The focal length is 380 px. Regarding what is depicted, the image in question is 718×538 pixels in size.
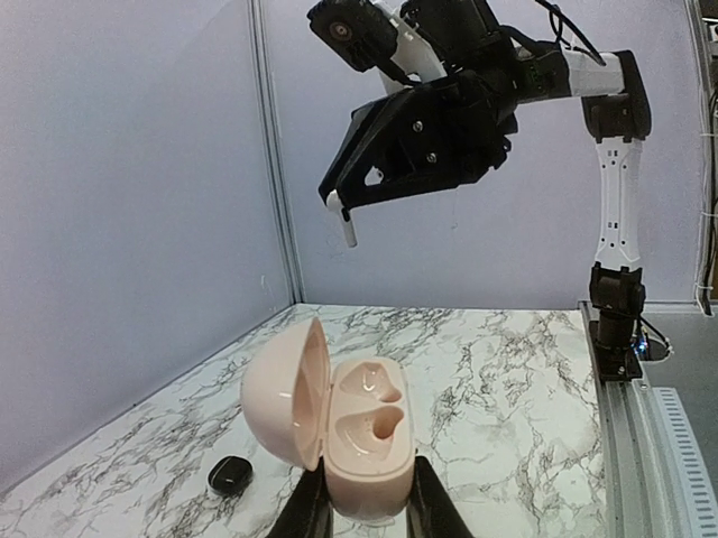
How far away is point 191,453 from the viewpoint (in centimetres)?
44.0

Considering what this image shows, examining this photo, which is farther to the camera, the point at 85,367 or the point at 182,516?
the point at 85,367

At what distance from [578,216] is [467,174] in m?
0.601

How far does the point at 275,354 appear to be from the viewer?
0.086 meters

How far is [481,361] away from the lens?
0.583m

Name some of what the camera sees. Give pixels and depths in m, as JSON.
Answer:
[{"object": "charging case", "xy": [359, 437], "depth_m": 0.082}, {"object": "rail", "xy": [628, 415], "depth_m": 0.383}]

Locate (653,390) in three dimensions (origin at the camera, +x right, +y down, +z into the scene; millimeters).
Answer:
(403, 160, 409)

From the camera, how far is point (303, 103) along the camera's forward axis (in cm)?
88.0

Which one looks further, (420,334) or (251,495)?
(420,334)

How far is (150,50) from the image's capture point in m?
0.593

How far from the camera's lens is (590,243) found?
0.694m

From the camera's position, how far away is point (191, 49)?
685 millimetres

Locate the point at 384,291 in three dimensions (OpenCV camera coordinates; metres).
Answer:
(0.046, 0.039, 0.942)

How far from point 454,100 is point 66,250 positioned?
0.614m

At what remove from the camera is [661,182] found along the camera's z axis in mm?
586

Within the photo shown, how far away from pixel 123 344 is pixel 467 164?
645mm

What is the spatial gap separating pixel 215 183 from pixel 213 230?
0.352 ft
